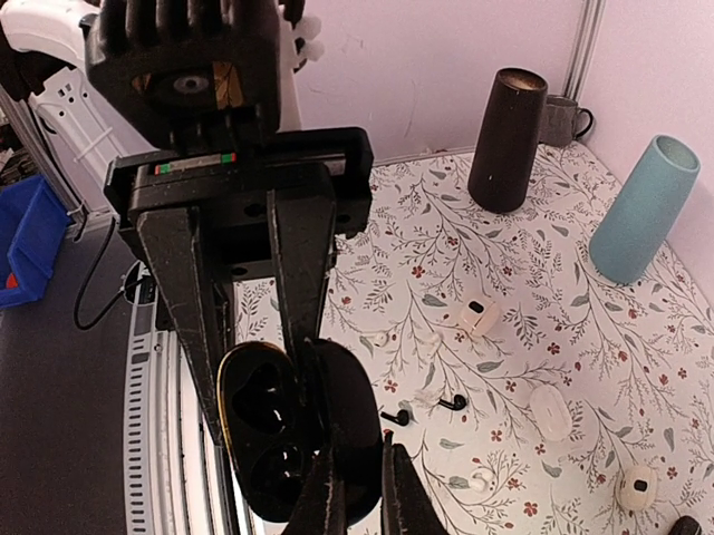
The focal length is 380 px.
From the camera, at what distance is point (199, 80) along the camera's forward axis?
0.202 feet

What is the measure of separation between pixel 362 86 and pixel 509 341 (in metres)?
0.465

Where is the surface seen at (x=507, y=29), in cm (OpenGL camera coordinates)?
(26.2, 41.6, -54.9)

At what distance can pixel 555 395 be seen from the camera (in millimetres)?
369

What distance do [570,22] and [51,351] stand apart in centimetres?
106.9

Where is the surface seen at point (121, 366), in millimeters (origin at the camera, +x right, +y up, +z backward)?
(-325, -138, -439)

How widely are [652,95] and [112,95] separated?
72.4 cm

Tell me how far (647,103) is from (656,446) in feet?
1.763

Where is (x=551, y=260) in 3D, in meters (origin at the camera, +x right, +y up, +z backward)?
(0.282, 0.007, -0.508)

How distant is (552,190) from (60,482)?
878mm

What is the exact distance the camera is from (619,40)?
1.594 feet

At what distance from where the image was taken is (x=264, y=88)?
70 millimetres

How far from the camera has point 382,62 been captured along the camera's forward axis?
1.874 feet

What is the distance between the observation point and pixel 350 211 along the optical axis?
0.152 m

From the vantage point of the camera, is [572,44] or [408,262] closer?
[408,262]

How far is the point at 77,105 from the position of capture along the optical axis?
12.23 inches

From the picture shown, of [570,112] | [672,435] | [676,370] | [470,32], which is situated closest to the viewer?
[672,435]

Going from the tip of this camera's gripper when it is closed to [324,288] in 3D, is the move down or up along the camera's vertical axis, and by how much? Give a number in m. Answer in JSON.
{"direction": "up", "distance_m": 0.045}

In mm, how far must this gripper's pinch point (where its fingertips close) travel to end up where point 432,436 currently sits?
323

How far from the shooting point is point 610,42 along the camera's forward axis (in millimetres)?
509

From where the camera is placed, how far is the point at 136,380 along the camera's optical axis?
42.6 cm

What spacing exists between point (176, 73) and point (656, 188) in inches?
19.06

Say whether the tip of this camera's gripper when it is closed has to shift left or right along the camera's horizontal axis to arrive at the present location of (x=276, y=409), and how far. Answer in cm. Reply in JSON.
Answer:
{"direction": "left", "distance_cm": 2.4}

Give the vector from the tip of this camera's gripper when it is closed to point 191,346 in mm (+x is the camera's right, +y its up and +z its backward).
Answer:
(-52, 28, -13)

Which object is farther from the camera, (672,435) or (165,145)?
(672,435)

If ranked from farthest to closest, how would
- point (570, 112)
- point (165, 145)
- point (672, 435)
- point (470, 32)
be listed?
point (570, 112) > point (470, 32) > point (672, 435) > point (165, 145)

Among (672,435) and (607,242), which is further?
(607,242)
